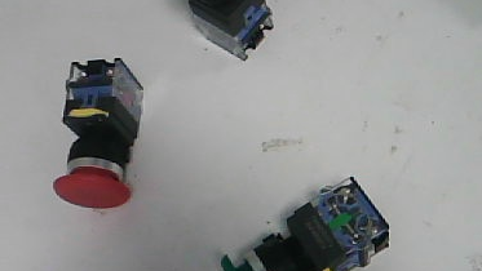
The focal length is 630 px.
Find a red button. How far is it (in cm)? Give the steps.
Position in the image: (89, 186)
Endpoints: (55, 180), (130, 195)
Span in the image = sqrt((130 - 55)**2 + (195 - 180)**2) = 76 px
Physical span ~ 3.8 cm
Distance = focal length * physical span / span in the image = 630 * 3.8 / 76 = 31.5 cm
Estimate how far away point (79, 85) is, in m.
0.34
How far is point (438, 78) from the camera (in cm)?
34.8
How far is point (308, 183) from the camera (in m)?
0.34
